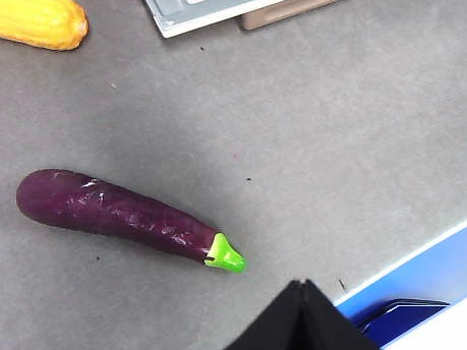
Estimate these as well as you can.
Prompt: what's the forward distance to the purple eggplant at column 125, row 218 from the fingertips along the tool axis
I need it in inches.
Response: Approx. 7.5in.

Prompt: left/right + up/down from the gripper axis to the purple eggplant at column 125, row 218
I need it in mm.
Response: Move 122mm left and 52mm down.

